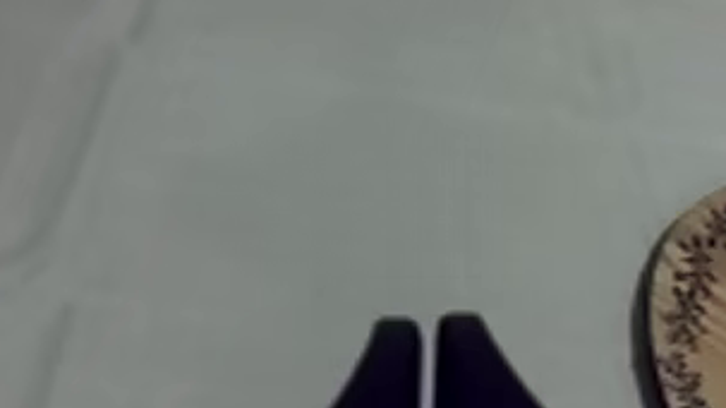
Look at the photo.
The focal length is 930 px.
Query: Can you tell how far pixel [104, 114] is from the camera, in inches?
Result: Approximately 16.9in.
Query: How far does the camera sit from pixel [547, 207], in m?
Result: About 0.450m.
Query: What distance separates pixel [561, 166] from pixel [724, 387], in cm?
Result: Best guess: 15.6cm.
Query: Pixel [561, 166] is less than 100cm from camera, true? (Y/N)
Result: Y
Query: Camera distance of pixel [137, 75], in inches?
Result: About 18.0in from the camera.
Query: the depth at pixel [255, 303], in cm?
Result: That's 36.4cm.
